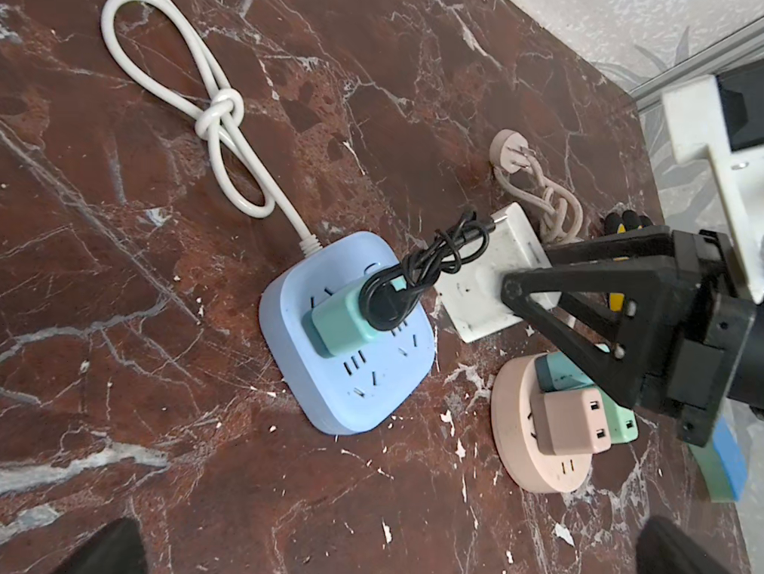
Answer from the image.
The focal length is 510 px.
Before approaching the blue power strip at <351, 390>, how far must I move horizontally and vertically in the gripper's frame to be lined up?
Left 0.021 metres, down 0.101 metres
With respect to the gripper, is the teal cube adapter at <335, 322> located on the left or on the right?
Left
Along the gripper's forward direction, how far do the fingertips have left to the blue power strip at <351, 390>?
0.160 metres
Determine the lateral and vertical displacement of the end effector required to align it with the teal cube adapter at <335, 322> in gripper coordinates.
Left 0.027 metres, down 0.052 metres
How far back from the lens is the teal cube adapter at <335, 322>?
0.252 metres
